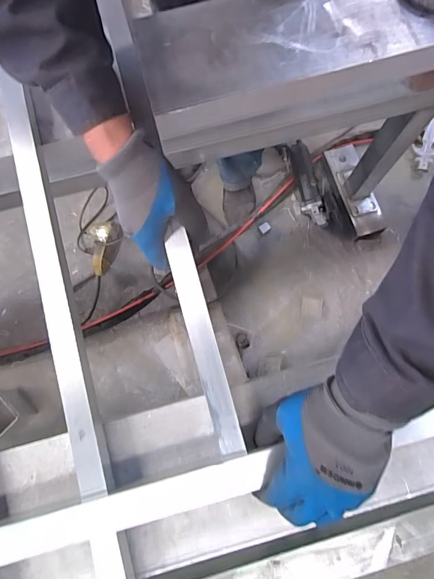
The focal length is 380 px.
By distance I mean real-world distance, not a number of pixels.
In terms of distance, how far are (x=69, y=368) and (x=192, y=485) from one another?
16.6cm

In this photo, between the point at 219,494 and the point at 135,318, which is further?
the point at 135,318

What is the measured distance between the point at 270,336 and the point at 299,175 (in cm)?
48.3

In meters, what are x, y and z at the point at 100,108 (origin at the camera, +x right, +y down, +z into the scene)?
(-0.106, -0.163, 0.344)

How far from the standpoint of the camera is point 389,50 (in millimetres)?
493

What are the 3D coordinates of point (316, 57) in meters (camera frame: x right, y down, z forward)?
(0.127, -0.297, 0.487)

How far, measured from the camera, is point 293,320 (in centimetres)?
109.5

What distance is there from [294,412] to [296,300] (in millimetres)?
798

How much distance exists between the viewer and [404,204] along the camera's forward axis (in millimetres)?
1154

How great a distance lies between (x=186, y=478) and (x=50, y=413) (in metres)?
0.85

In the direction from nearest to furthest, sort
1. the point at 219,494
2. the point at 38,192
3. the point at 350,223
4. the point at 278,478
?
the point at 278,478
the point at 219,494
the point at 38,192
the point at 350,223

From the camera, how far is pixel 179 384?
106.8 cm

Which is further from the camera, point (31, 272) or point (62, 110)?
point (31, 272)

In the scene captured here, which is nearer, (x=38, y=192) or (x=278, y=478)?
(x=278, y=478)

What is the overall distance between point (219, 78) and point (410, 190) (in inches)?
34.95

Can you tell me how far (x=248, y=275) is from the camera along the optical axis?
113.0cm

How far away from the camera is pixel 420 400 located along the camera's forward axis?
0.28 meters

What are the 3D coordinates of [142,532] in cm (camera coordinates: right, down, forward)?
(-7.3, 24.1, 37.7)

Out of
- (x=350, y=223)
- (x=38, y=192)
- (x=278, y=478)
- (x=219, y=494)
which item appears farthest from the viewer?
(x=350, y=223)

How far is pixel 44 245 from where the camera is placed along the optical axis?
0.41m

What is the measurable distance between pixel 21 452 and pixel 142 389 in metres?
0.68

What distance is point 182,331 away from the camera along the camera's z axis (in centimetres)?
109.5

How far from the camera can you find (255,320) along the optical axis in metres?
1.10
